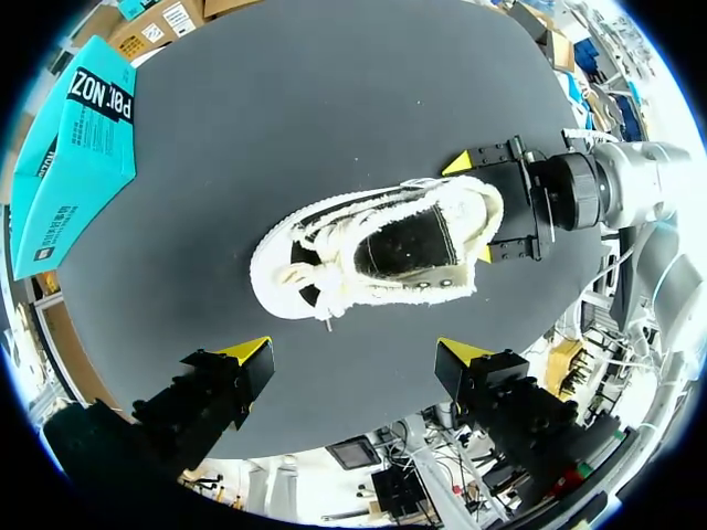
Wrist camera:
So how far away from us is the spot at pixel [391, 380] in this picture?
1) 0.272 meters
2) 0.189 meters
1

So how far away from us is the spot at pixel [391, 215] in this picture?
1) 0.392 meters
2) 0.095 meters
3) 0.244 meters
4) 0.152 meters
4

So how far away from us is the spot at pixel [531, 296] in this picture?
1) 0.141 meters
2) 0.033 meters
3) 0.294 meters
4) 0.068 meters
3

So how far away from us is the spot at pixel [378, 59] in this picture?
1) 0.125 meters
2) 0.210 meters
2

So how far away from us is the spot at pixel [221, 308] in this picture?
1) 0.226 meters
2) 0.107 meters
1

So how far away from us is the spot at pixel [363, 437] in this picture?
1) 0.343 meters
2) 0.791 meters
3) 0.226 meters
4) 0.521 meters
2

